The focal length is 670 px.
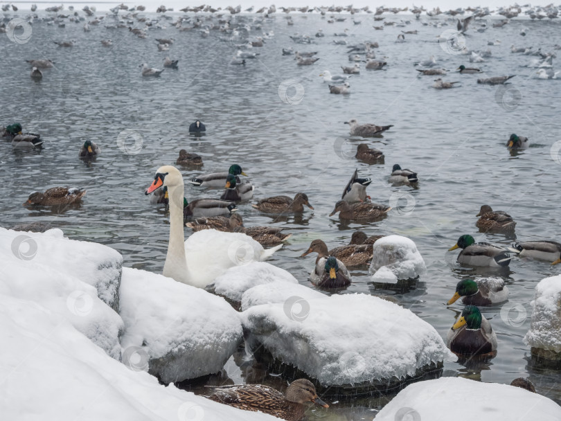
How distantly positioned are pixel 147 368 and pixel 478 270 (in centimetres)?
594

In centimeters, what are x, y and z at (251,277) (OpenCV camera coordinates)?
(-37, 84, 845)

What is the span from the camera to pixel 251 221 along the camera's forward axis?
12992 mm

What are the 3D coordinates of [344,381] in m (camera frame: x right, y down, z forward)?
(0.61, 1.64, 6.40)

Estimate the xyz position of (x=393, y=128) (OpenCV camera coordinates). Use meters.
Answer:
(3.74, -2.71, 22.11)

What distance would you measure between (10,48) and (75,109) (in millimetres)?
26531

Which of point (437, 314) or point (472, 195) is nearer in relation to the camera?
point (437, 314)

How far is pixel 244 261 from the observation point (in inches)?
377

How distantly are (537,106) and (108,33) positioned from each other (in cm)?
4630

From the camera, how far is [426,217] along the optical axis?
12.9m

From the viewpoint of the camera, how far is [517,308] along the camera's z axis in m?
8.79

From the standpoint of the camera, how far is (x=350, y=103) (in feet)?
88.9

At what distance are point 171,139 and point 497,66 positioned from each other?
81.1 ft

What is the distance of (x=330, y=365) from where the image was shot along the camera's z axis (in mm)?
6438

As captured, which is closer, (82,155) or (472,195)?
(472,195)

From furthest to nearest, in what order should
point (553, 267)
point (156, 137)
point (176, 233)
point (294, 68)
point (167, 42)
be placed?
point (167, 42) → point (294, 68) → point (156, 137) → point (553, 267) → point (176, 233)

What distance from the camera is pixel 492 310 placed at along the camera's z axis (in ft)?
28.9

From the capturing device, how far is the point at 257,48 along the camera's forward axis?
50500 mm

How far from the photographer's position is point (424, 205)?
13.6 m

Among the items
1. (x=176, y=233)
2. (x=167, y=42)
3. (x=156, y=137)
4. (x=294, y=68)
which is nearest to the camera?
(x=176, y=233)

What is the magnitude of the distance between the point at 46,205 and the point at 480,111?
17201 millimetres

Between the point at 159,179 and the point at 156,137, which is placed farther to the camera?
the point at 156,137

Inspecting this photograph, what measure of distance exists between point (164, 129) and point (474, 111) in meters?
11.5
